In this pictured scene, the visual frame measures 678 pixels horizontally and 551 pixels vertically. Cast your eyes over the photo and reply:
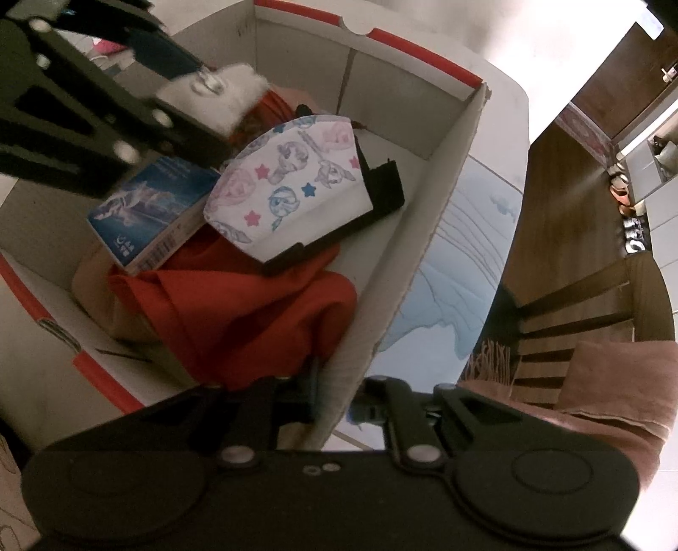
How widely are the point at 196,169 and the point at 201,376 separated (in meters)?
0.11

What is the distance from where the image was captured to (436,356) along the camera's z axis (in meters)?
0.22

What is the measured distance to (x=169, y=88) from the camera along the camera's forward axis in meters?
0.11

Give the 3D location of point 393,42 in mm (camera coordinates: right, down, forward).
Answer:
(42, -182, 176)

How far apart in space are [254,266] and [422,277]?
0.13 metres

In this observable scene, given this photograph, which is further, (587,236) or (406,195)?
(587,236)

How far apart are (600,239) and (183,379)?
2095 millimetres

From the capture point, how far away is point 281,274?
164mm

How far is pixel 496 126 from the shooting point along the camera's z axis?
0.32m

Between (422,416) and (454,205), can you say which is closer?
(422,416)

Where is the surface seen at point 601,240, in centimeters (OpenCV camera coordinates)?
(159.4, -30.2, 137.1)

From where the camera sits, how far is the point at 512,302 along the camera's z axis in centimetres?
62.3

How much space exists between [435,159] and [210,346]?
0.20 m

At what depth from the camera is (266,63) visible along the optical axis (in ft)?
0.79

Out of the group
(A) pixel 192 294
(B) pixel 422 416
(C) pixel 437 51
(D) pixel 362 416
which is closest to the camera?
(B) pixel 422 416

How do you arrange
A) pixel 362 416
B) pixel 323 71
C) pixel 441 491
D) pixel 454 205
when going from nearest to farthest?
pixel 441 491 → pixel 362 416 → pixel 323 71 → pixel 454 205

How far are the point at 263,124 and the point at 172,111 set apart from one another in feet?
0.36

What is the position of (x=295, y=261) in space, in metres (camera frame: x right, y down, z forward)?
(-0.021, -0.016, 0.165)

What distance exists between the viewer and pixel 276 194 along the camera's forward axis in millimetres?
167

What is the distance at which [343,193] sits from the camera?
180mm

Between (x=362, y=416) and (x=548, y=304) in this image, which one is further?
(x=548, y=304)

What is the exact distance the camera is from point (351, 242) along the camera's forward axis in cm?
23.2

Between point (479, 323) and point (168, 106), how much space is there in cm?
25.0
